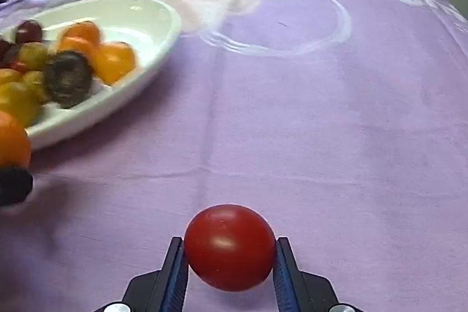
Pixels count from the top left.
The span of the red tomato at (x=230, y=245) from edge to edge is 0.030m.
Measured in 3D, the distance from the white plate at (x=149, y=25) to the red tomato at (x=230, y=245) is 0.274m.
